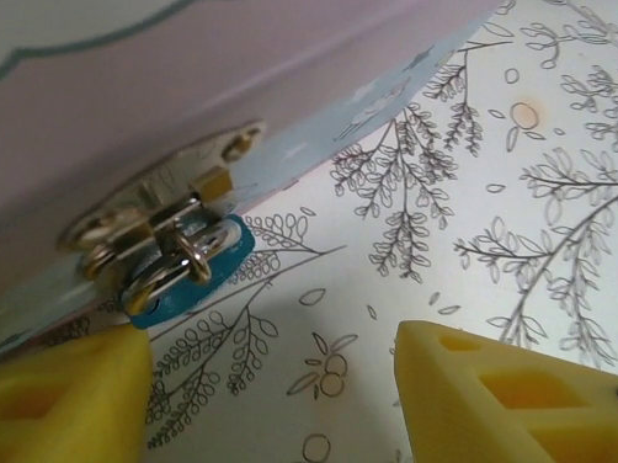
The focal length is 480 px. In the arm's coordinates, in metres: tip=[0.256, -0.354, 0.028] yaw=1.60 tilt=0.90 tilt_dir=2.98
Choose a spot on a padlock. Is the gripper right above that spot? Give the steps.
Padlock: at (185, 267)
Where the gripper would land: (263, 347)
Error right in the image ≈ -0.019 m
Error up in the image ≈ 0.010 m
Image right, in the arm's axes = (cos(yaw), sin(yaw)) = (cos(1.60), sin(1.60)) = (-0.029, 1.000)
Image up, in the arm's axes = (-sin(yaw), cos(yaw)) = (-1.000, -0.029)
Move = error right × image right + error up × image up = -0.019 × (-0.029, 1.000) + 0.010 × (-1.000, -0.029) = (-0.009, -0.019) m
Goal = tip + move = (0.256, -0.354) + (-0.009, -0.019) = (0.247, -0.373) m
Length of the move = √((-0.009)² + (-0.019)²) = 0.021 m
Lined up (within 0.02 m)? 0.021 ≥ 0.02, so no
